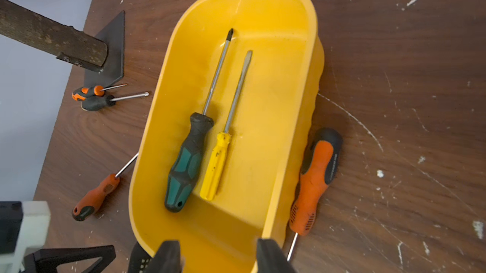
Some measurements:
How far forward of the tool tip is the green-black screwdriver at (188,164), along the tool axis?
a. 7 inches
b. 10 inches
c. 21 inches
d. 15 inches
Answer:
a
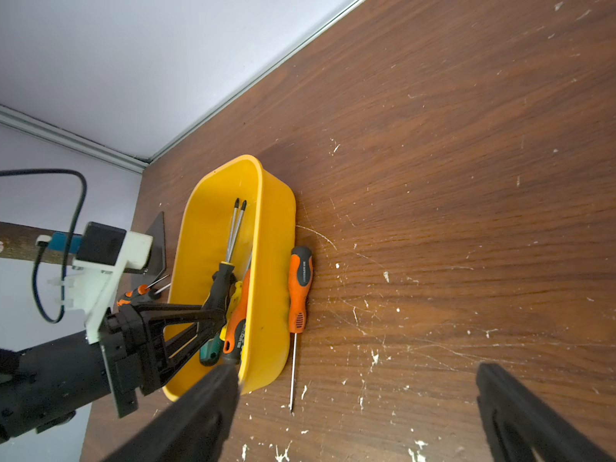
How far forward of the tool tip is the storage box at (273,224), along the tool axis?
a. 5 inches
b. 8 inches
c. 4 inches
Answer:
b
